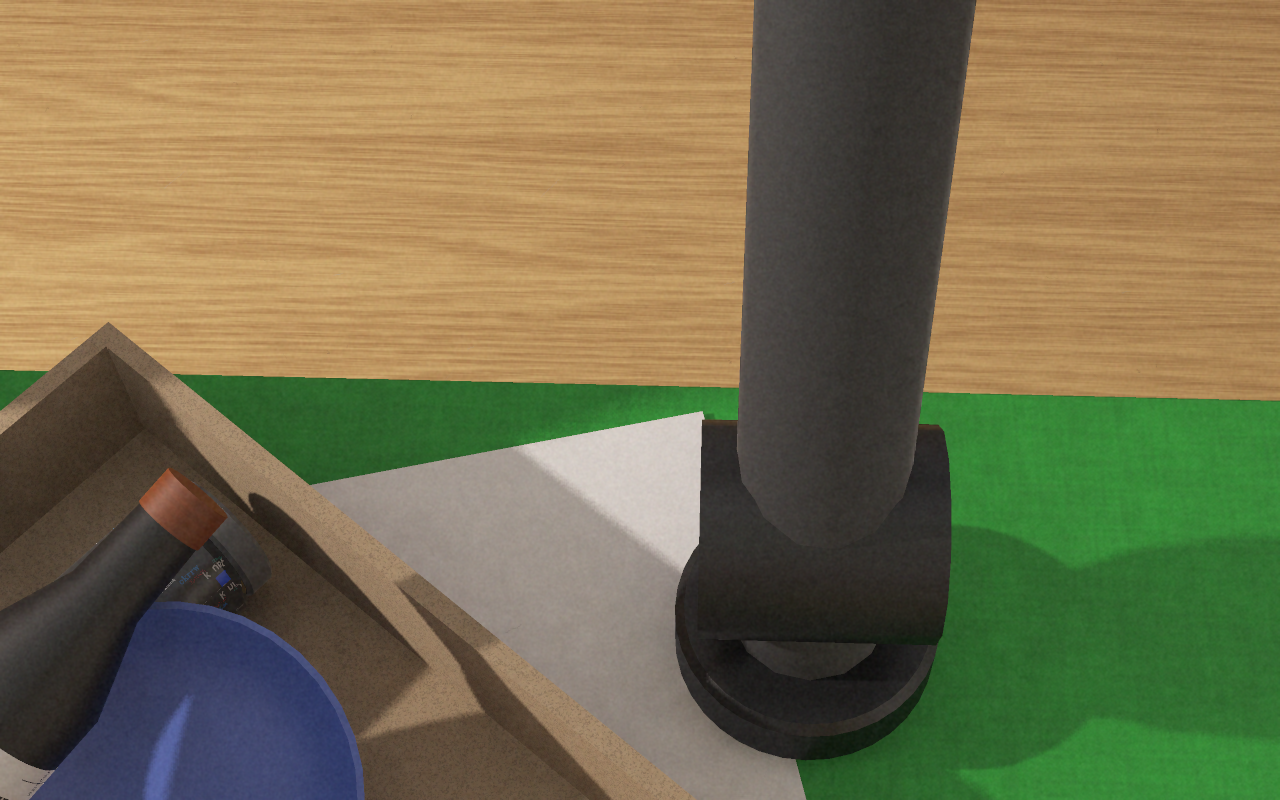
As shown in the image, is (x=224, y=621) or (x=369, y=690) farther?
(x=369, y=690)

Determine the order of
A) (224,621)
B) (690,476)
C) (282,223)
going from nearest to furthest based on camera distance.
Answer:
(224,621) < (690,476) < (282,223)

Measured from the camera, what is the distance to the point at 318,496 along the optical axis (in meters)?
0.80

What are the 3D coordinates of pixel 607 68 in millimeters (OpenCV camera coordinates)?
(-32, -327, 1847)

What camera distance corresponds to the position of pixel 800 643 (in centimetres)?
77.0

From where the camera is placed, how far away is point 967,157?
1779mm

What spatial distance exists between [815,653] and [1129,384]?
94.5 centimetres

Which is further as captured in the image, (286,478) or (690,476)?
(690,476)

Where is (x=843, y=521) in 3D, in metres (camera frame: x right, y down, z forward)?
(0.076, 0.046, 0.701)

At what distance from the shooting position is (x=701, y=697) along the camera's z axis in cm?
81.4

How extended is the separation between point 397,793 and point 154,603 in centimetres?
13.9

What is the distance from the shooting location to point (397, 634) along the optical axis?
840mm

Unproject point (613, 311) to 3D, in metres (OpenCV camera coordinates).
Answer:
(-0.024, -0.080, 1.693)

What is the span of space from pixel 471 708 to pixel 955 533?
9.42 inches

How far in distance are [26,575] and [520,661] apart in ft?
0.85

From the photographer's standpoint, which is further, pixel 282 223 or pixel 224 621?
pixel 282 223

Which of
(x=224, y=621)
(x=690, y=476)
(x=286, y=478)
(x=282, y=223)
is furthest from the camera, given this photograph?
(x=282, y=223)

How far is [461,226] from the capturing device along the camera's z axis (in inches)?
68.78

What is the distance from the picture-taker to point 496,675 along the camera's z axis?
77.0 cm

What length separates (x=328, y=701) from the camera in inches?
29.57

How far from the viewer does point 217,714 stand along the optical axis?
2.557ft

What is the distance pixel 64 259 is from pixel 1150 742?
1.22 metres

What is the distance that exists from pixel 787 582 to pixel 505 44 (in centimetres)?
124.0
